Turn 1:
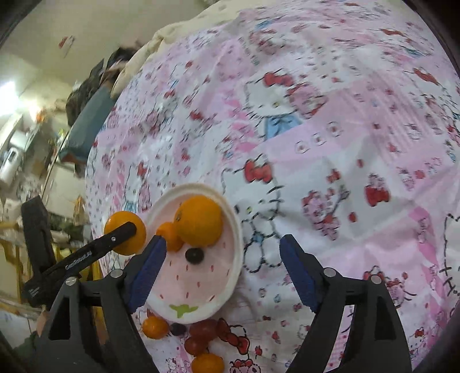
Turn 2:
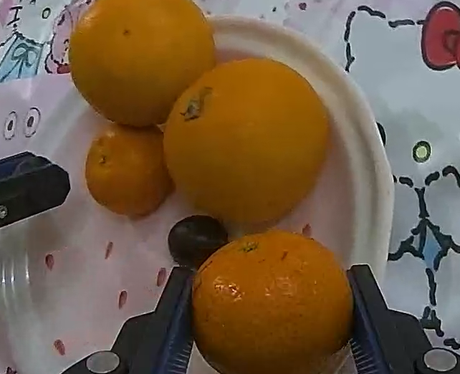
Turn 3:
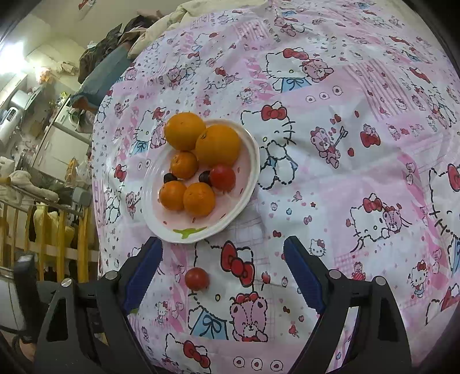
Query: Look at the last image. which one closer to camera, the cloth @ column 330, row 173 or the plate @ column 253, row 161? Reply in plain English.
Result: The nearer one is the cloth.
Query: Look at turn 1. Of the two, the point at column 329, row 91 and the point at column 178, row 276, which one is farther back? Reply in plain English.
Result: Looks like the point at column 178, row 276.
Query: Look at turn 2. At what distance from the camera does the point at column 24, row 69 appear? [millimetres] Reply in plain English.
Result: About 273 millimeters.
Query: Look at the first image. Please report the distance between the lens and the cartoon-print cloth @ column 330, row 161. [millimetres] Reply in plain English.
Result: About 154 millimeters.
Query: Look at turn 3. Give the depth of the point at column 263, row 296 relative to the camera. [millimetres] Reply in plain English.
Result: 164 millimeters from the camera.
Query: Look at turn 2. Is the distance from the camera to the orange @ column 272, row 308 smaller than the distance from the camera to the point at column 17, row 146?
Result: yep
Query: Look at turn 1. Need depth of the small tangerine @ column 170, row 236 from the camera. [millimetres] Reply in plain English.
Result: It's about 236 millimeters away.
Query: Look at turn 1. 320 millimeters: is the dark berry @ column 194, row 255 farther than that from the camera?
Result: nope
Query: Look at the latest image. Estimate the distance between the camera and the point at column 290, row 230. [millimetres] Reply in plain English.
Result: It's 171 millimeters away.
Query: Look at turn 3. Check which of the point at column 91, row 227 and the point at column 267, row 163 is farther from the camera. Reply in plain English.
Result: The point at column 91, row 227.
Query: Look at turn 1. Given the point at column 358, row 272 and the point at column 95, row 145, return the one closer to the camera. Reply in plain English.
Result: Looks like the point at column 358, row 272.
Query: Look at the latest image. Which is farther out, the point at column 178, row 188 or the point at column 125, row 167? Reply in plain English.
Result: The point at column 125, row 167 is more distant.
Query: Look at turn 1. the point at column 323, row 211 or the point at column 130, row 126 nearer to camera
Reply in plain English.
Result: Looks like the point at column 323, row 211.
